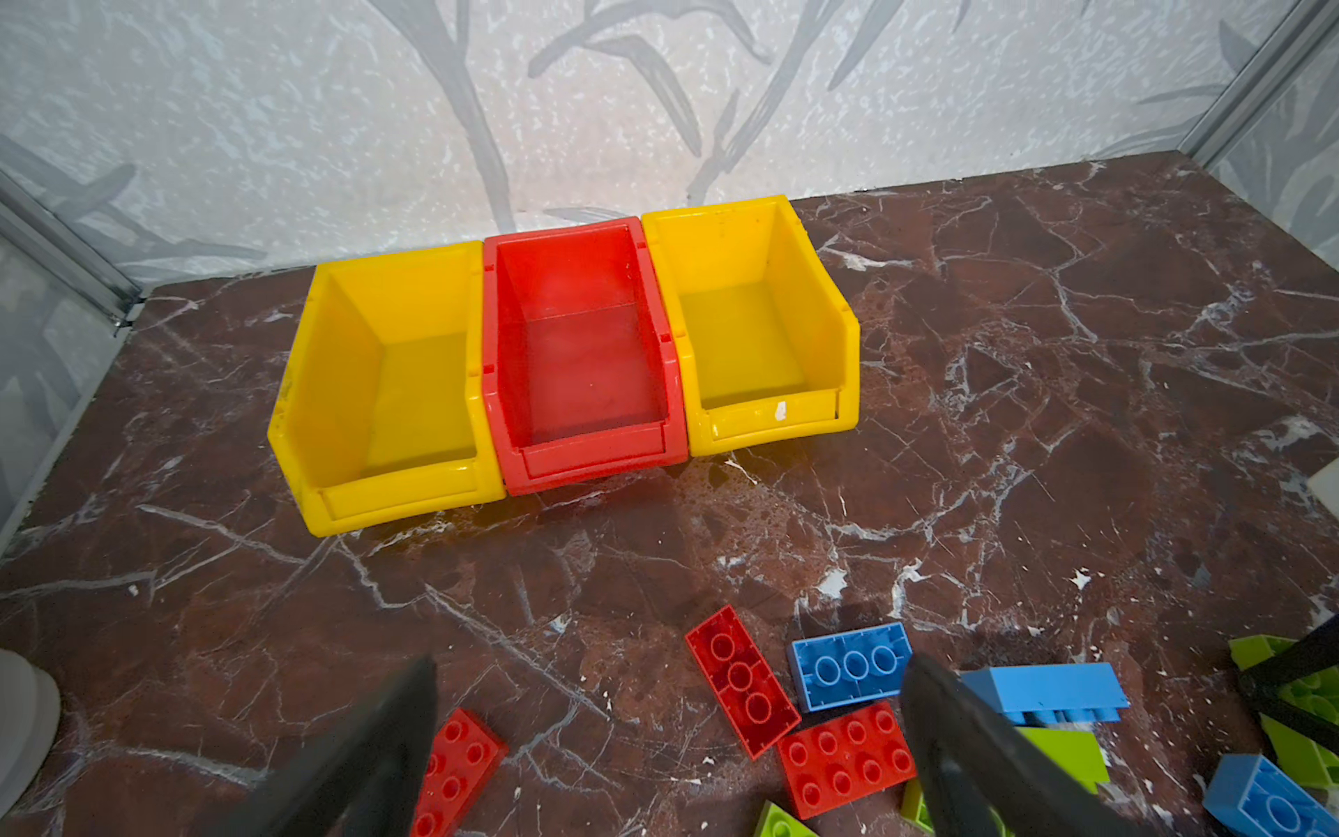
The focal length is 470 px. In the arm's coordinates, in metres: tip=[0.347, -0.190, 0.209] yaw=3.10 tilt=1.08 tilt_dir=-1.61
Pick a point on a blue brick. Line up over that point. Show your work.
Blue brick: pixel (848, 667)
Going straight down, the gripper lands at: (663, 742)
Gap right in the image ≈ 0.103 m
Gap up in the image ≈ 0.031 m
Image right, in the arm's axes = (cos(yaw), sin(yaw)) = (cos(3.10), sin(3.10)) = (-0.999, 0.042)
Image up, in the arm's axes = (-sin(yaw), cos(yaw)) = (-0.042, -0.999)
Move = gap right · image right + gap up · image up = 0.103 · (-0.999, 0.042) + 0.031 · (-0.042, -0.999) = (-0.104, -0.027) m
Target = tip + move = (0.347, -0.190) + (-0.104, -0.027) = (0.243, -0.217) m
Distance to move = √((-0.104)² + (-0.027)²) = 0.107 m
Lined up to begin with (within 0.02 m)? 0.107 ≥ 0.02, so no
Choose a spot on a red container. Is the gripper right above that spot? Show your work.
Red container: pixel (583, 393)
Going straight down, the gripper lands at: (663, 742)
Gap right in the image ≈ -0.062 m
Gap up in the image ≈ 0.220 m
Image right, in the arm's axes = (cos(yaw), sin(yaw)) = (cos(3.10), sin(3.10)) = (-0.999, 0.042)
Image up, in the arm's axes = (-sin(yaw), cos(yaw)) = (-0.042, -0.999)
Move = gap right · image right + gap up · image up = -0.062 · (-0.999, 0.042) + 0.220 · (-0.042, -0.999) = (0.053, -0.222) m
Target = tip + move = (0.347, -0.190) + (0.053, -0.222) = (0.400, -0.412) m
Distance to move = √(0.053² + (-0.222)²) = 0.228 m
Lined up (within 0.02 m)? 0.228 ≥ 0.02, so no
